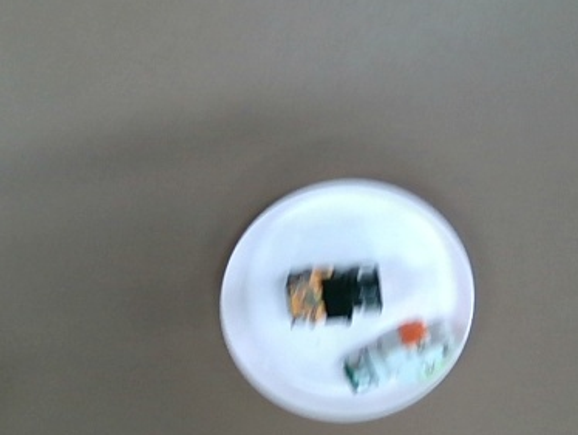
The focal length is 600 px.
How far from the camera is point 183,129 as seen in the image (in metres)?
0.424

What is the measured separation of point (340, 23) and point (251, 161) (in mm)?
111

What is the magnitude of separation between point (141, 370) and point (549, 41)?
1.259 feet

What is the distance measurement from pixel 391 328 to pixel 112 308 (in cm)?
21.4

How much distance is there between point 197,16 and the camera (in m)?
0.406

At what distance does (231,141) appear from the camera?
42.5cm

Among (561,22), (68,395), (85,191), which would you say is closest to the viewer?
(561,22)

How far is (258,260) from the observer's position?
440 millimetres

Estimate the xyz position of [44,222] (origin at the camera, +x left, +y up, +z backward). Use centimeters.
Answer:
(17.9, -0.4, -44.3)

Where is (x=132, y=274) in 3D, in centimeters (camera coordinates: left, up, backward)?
(11.7, -4.3, -45.1)

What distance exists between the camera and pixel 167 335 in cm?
46.2

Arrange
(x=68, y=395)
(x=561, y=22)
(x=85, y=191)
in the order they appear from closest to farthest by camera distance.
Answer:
(x=561, y=22), (x=85, y=191), (x=68, y=395)

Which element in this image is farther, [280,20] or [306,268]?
[306,268]

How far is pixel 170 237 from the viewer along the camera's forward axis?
44.4 centimetres

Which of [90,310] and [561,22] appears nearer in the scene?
[561,22]

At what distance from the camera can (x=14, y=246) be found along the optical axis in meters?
0.448

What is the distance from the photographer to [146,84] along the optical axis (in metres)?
0.418

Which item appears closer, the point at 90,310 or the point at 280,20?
the point at 280,20

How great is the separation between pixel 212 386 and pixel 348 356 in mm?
111

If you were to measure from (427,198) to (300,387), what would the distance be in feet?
0.574

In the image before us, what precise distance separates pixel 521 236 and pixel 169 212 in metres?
0.259

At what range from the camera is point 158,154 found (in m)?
0.429

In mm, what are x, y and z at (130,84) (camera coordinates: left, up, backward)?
(108, 91, -418)
